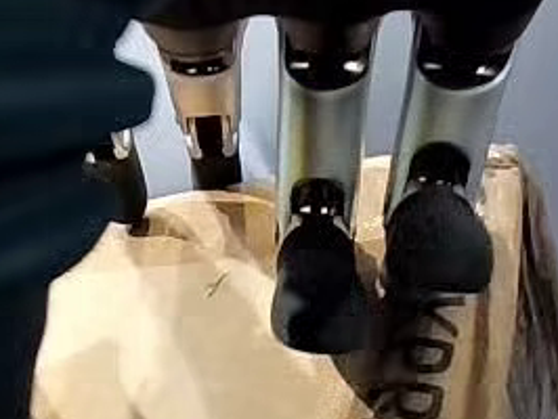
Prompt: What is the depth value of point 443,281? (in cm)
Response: 11.4 cm.

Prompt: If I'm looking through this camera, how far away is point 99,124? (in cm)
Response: 6.7 cm.

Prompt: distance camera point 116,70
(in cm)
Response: 6.8 cm.

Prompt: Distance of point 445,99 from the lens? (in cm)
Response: 11.8 cm.

